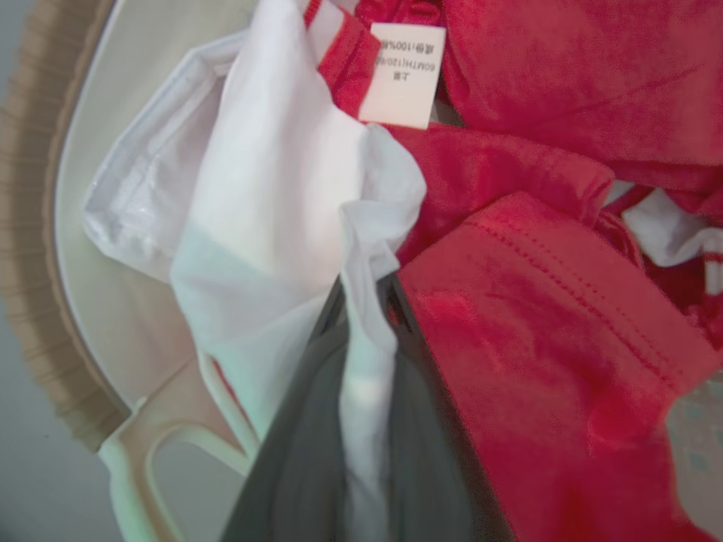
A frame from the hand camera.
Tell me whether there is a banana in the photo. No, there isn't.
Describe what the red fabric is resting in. It is in a pale plastic basket or tub with a ribbed beige rim.
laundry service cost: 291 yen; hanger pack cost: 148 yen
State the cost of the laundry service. The laundry service costs 291 yen.
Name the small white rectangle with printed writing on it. A clothing label
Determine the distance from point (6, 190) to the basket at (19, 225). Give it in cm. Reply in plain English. The estimated distance from the basket at (19, 225) to point (6, 190) is 1cm.
